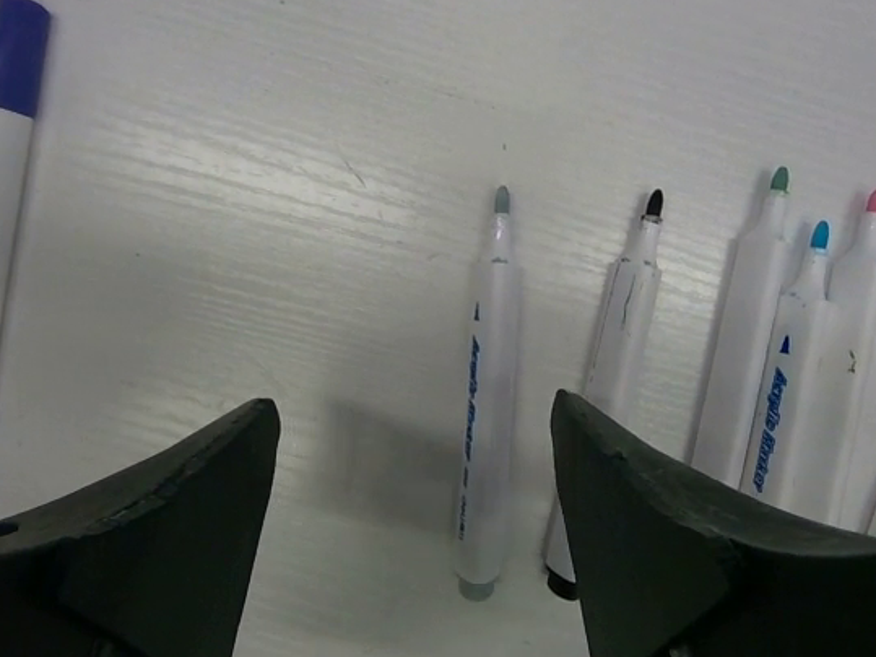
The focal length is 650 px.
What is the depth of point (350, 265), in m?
0.176
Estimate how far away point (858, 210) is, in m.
0.169
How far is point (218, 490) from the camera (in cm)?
11.0
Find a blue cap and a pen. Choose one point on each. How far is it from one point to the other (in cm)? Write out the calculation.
Blue cap: at (18, 31), depth ≈ 16.8 cm
Pen: at (481, 522), depth ≈ 17.7 cm
Difference across the image ≈ 18.0 cm
Depth difference = 17.7 − 16.8 = 0.9 cm
Distance = √(difference across the image² + depth difference²) = √(18.0² + 0.9²) = 18.0 cm
